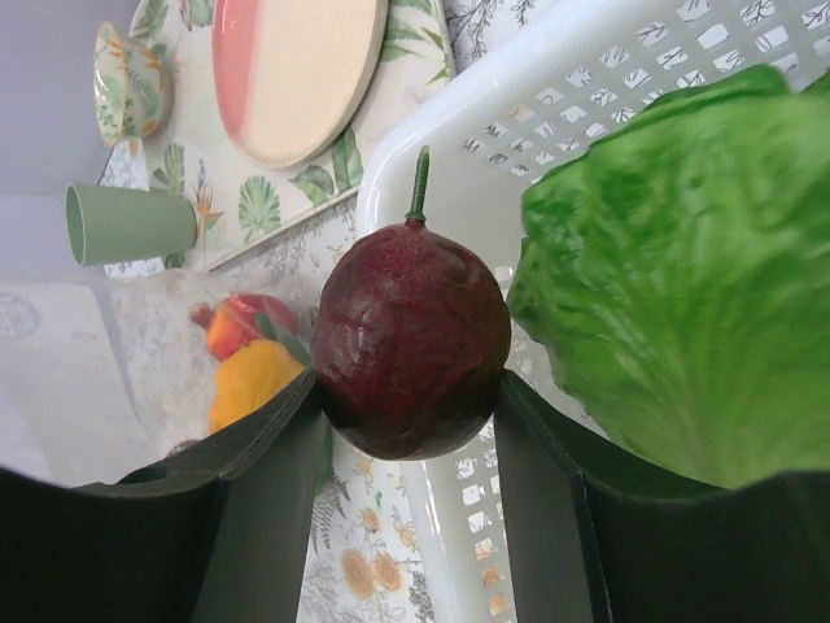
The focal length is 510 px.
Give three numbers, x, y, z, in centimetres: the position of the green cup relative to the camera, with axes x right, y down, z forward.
(-27.5, -8.8, 47.6)
